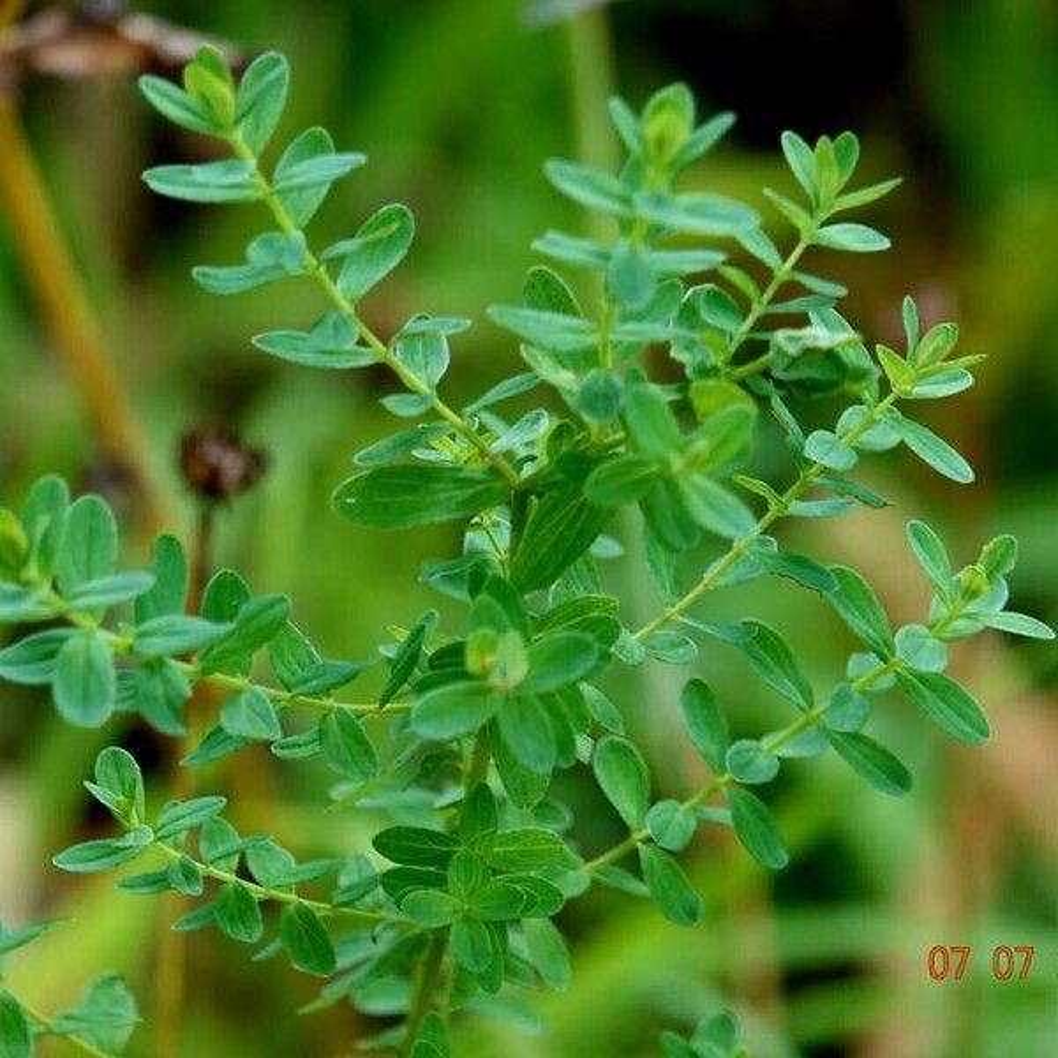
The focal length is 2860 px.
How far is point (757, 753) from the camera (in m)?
0.392
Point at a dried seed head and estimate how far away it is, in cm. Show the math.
Location: (219, 462)
Endpoints: (180, 450), (261, 476)
Size in pixels = √((261 - 180)² + (476 - 450)²) = 85 px
Actual size ≈ 1.6 cm
Depth = focal length · actual size / size in pixels = 2860 · 1.6 / 85 = 53.8 cm
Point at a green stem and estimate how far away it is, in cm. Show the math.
Location: (767, 746)
Endpoints: (588, 870), (961, 609)
Size in pixels = √((961 - 588)² + (870 - 609)²) = 455 px
Actual size ≈ 6.3 cm
Depth = focal length · actual size / size in pixels = 2860 · 6.3 / 455 = 39.6 cm
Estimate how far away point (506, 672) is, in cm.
34.2
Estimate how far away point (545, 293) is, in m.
0.373
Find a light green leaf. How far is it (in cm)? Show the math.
Location: (417, 496)
Endpoints: (334, 501), (505, 489)
Size in pixels = √((505 - 334)² + (501 - 489)²) = 171 px
Actual size ≈ 2.2 cm
Depth = focal length · actual size / size in pixels = 2860 · 2.2 / 171 = 36.8 cm
